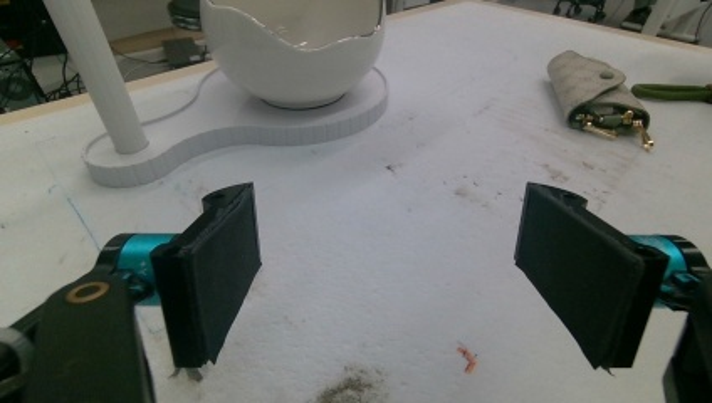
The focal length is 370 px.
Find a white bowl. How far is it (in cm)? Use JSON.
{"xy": [294, 47], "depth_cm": 23.1}
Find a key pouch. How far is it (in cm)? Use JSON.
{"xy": [591, 91], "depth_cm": 29.7}
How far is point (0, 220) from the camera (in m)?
0.21
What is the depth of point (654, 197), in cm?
23.9
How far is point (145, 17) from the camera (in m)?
2.21
